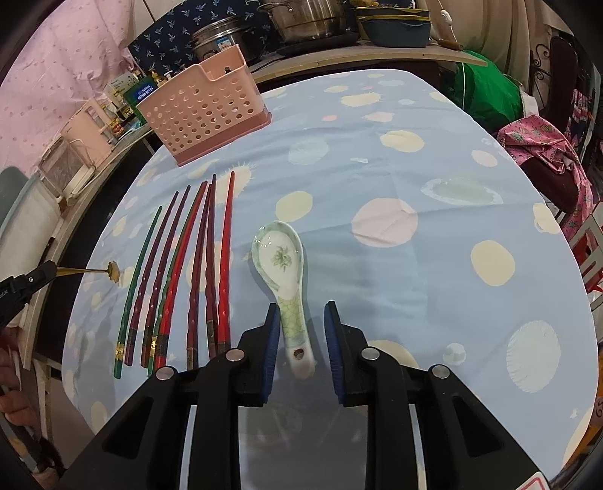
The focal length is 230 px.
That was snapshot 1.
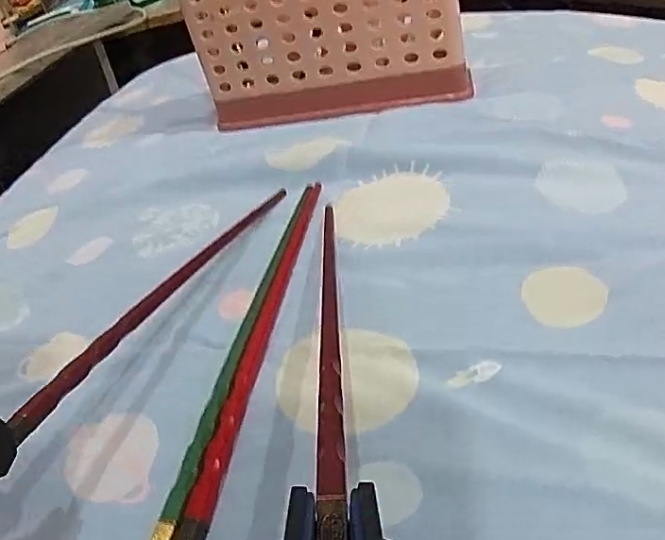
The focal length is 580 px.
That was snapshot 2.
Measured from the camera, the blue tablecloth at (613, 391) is 0.180 meters away.
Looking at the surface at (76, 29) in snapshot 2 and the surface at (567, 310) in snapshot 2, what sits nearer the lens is the surface at (567, 310) in snapshot 2.
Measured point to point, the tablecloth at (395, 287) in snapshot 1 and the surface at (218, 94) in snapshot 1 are 0.333 meters apart.
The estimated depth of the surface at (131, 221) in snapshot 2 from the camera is 0.344 meters.
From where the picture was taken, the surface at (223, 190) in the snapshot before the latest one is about 0.251 meters away.
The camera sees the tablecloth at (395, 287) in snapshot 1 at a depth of 0.134 meters.
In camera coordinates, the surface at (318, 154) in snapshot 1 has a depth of 0.229 meters.
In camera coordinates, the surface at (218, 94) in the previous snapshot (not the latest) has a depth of 0.264 meters.
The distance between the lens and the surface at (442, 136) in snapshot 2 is 0.332 meters.
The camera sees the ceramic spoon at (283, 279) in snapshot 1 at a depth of 0.153 meters.
